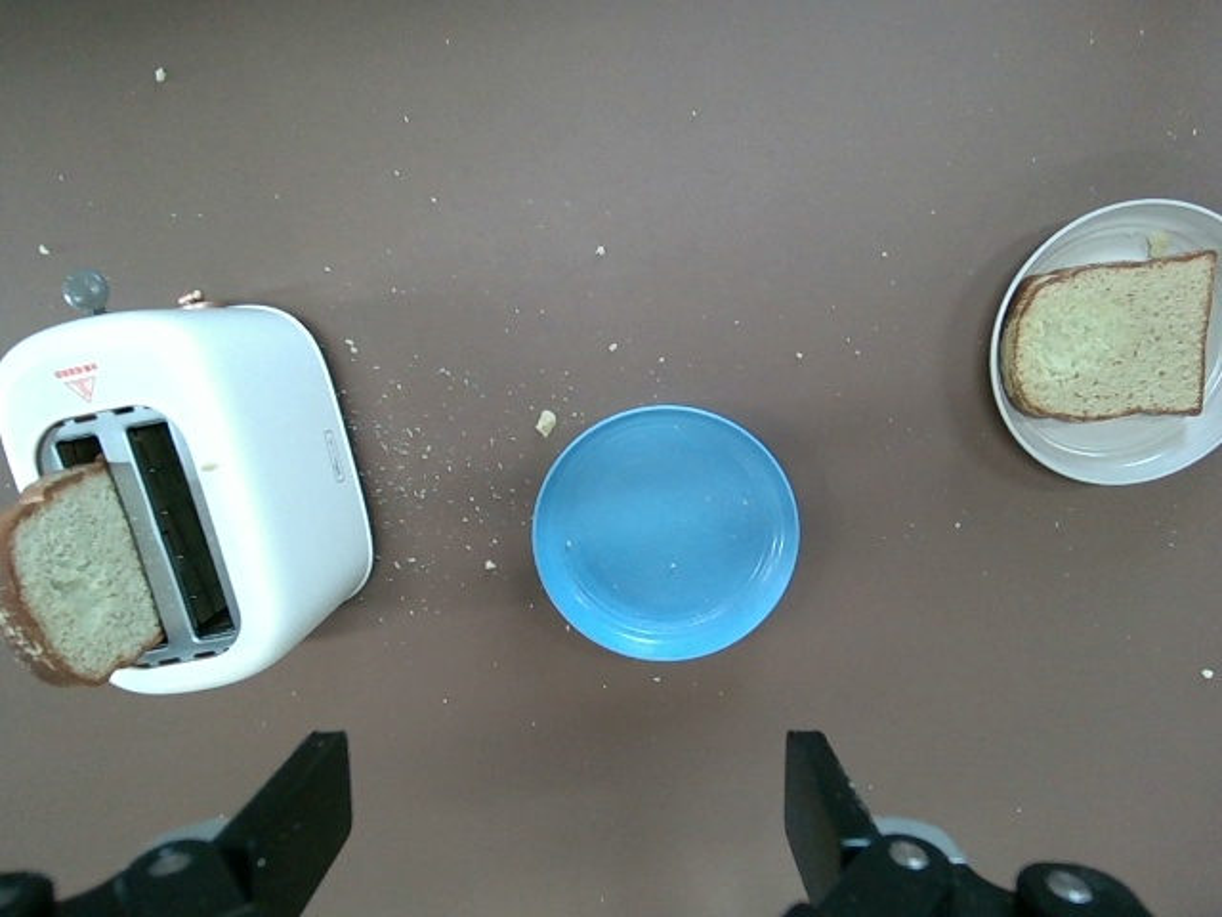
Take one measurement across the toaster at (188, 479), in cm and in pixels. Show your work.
Physical size ≈ 21.3 cm
Opposite edges: (133, 312), (253, 673)
Size in the image = √((253 - 133)² + (673 - 312)²) = 380 px
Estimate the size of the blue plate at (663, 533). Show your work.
Physical size ≈ 19.7 cm
Opposite edges: (533, 533), (799, 533)
Size in the image = 799 - 533 = 266 px
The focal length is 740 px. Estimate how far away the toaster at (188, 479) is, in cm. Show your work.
Distance = focal length · physical size / size in the image = 740 · 21.3 / 380 = 41.5 cm
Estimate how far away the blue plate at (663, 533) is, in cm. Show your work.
Distance = focal length · physical size / size in the image = 740 · 19.7 / 266 = 54.8 cm
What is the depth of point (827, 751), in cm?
13.6
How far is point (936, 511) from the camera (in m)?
0.564
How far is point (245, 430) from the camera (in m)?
0.418
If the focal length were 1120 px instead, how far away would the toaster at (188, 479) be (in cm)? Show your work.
Distance = focal length · physical size / size in the image = 1120 · 21.3 / 380 = 62.8 cm
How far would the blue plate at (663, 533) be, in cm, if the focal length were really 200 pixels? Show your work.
Distance = focal length · physical size / size in the image = 200 · 19.7 / 266 = 14.8 cm
